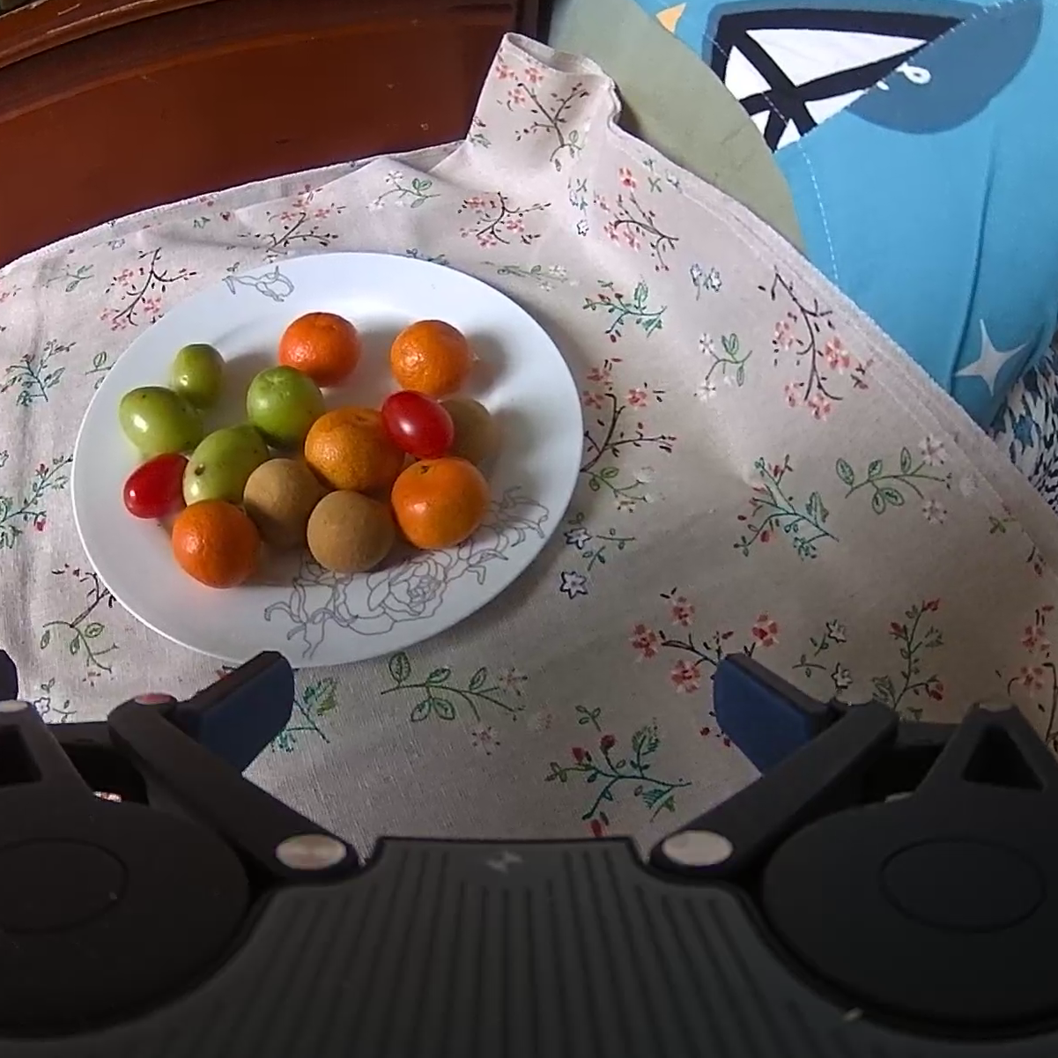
Input: Which side of the image, left or right, is farther from the cloth @ (783, 495)?
Output: left
Input: Which is less likely to get stuck when fed through a small hole, the white plate @ (303, 610) or the cherry tomato @ (421, 427)?
Output: the cherry tomato
Input: If the white plate @ (303, 610) were tagged 'small' and the cherry tomato @ (421, 427) tagged 'large', would the tags be wrong?
Output: yes
Input: Does the left half of the photo contain less or more of the white plate @ (303, 610) than the right half?
Output: more
